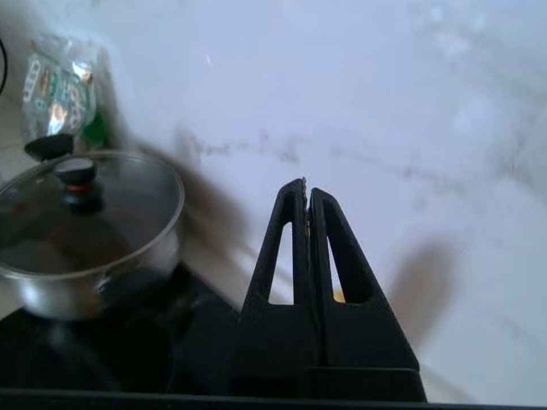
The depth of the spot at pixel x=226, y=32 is 0.399 m.
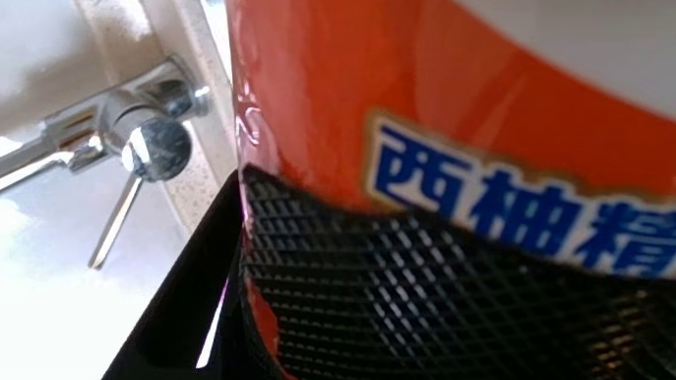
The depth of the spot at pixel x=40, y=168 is 0.445 m.
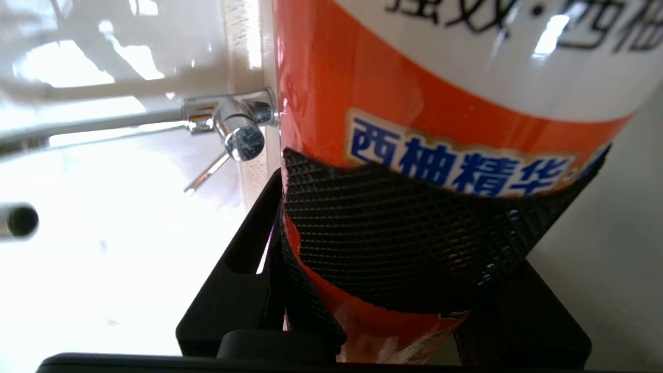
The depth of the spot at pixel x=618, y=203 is 0.298 m.
